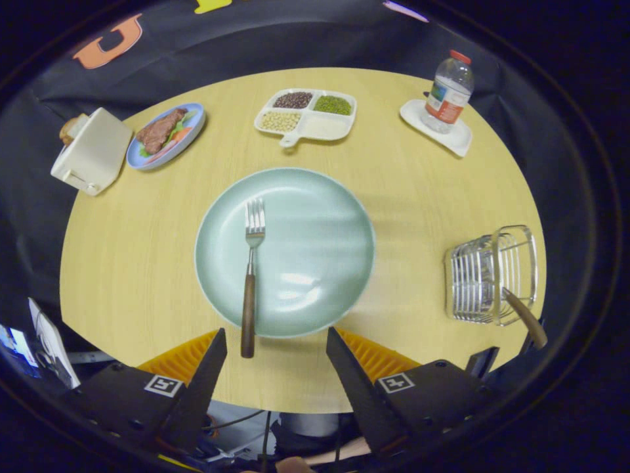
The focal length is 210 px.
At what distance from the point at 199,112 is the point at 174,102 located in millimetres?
213

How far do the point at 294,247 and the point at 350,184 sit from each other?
122 mm

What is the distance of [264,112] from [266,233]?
0.833 feet

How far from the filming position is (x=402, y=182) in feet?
0.894

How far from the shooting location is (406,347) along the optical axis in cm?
20.5

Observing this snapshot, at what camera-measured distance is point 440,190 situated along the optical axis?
0.268 meters

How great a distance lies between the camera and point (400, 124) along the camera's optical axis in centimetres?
30.8

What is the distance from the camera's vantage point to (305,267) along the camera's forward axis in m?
0.237

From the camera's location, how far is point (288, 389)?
0.627 feet

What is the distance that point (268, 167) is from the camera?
285 millimetres

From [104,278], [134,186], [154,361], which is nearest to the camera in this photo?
[154,361]

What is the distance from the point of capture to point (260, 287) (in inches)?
9.06

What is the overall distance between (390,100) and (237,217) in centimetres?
40.6

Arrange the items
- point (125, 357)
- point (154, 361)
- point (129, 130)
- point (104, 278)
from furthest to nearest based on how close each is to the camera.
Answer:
point (129, 130), point (104, 278), point (125, 357), point (154, 361)

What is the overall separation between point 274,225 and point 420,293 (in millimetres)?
204

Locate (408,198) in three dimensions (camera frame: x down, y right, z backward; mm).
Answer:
(-58, 129, -265)

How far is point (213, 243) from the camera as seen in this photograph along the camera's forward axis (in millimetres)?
235

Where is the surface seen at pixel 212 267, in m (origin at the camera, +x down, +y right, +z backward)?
(0.042, -0.120, -0.228)

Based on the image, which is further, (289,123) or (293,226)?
(289,123)

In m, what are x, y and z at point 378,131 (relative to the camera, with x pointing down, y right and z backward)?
(-0.199, 0.115, -0.302)

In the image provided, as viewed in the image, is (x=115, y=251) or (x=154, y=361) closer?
(x=154, y=361)

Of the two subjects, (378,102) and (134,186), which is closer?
(134,186)

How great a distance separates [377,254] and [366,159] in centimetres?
15.6
